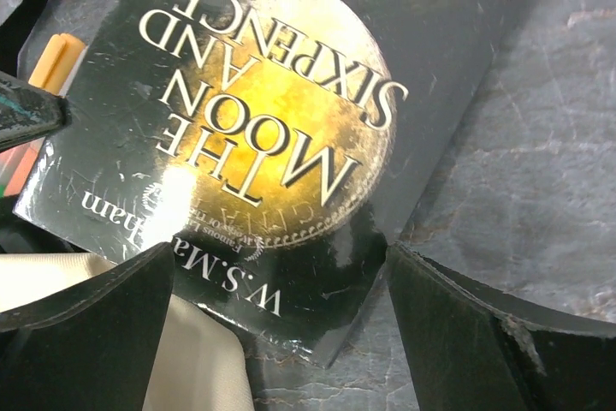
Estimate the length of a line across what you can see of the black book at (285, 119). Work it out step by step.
Physical size ≈ 14.7 cm
Edges: (102, 25), (422, 190)
Size in the image = √((422 - 102)² + (190 - 25)²) = 360 px
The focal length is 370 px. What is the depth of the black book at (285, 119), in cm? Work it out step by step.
Distance = focal length · physical size / size in the image = 370 · 14.7 / 360 = 15.1 cm
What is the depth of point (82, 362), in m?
0.081
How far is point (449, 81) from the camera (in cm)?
15.2
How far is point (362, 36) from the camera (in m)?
0.151
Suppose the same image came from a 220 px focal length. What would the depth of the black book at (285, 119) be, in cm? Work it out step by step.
Distance = focal length · physical size / size in the image = 220 · 14.7 / 360 = 9.0 cm
